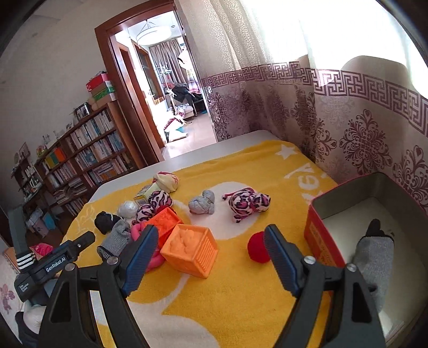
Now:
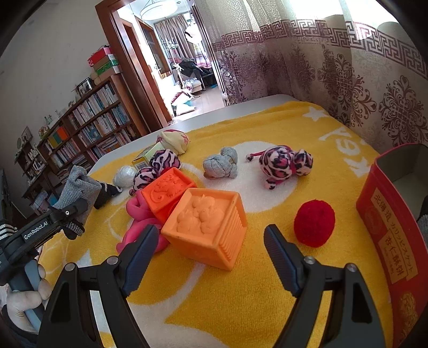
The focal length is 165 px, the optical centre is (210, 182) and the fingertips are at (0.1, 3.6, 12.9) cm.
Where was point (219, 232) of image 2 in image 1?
[195, 252]
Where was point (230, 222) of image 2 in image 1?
[203, 246]
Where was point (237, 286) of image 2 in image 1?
[210, 288]
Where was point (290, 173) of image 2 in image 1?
[251, 211]
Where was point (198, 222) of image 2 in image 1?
[183, 246]
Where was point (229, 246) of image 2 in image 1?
[204, 261]
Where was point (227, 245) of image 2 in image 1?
[202, 261]
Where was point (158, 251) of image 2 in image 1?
[157, 266]
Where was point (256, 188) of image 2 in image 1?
[227, 222]
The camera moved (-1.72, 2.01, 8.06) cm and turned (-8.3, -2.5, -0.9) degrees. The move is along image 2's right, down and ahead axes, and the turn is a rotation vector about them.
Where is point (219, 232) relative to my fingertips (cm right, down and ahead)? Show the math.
Match in image 1: (195, 252)
Lens distortion: too large to triangulate
Depth ~ 11.3 cm
Right of the camera ~ 0.6 cm
Down from the camera ~ 3.6 cm
From the fingertips = (right, down, depth) - fingertips = (0.6, 3.6, 11.3) - (0.1, 3.6, 12.9) = (0.5, 0.0, -1.6) cm
Between the fingers? yes
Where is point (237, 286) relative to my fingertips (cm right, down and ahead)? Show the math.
Match in image 1: (210, 288)
Lens distortion: too large to triangulate
Depth ~ 12.1 cm
Right of the camera ~ 2.3 cm
Down from the camera ~ 9.0 cm
From the fingertips = (right, down, depth) - fingertips = (2.3, 9.0, 12.1) - (0.1, 3.6, 12.9) = (2.2, 5.4, -0.8) cm
Between the fingers? no
